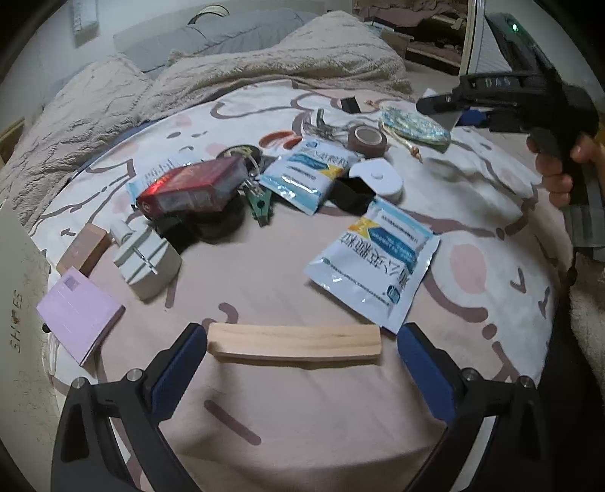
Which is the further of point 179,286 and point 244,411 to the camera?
point 179,286

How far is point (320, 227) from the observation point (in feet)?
0.587

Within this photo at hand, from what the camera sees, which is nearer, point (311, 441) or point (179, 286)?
point (311, 441)

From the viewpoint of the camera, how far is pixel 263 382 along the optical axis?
11.7 centimetres

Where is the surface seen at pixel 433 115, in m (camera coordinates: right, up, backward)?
(0.128, 0.138, -0.164)

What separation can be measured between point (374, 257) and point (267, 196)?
101 millimetres

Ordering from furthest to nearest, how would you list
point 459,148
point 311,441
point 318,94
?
point 318,94
point 459,148
point 311,441

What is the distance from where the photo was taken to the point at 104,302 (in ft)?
0.452

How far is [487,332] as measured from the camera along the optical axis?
12.0 centimetres

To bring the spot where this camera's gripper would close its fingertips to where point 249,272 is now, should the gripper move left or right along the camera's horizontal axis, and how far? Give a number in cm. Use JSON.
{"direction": "left", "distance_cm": 3.5}

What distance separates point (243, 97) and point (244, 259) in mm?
357

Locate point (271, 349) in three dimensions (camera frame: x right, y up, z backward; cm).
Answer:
(-1.5, -4.9, -11.9)

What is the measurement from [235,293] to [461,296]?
0.161 metres

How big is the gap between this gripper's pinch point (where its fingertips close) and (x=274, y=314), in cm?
1.9

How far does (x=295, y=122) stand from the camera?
291mm

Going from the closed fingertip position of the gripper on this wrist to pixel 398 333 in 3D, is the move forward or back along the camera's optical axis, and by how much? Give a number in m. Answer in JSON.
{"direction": "back", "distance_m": 0.019}

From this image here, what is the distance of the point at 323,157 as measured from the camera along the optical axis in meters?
0.209

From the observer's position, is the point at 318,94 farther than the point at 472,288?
Yes

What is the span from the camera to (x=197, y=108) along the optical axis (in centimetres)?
33.6

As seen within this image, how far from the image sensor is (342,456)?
0.295ft

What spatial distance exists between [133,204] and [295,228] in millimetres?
192

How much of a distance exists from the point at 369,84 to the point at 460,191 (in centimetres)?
37.4

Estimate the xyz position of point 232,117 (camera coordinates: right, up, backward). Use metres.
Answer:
(-0.110, 0.232, -0.317)

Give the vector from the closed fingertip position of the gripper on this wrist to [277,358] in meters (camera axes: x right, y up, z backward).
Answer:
(-0.012, -0.019, 0.012)

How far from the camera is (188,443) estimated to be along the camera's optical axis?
0.302 ft

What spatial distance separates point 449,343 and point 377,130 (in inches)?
8.62

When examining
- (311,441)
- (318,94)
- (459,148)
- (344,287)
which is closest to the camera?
(311,441)
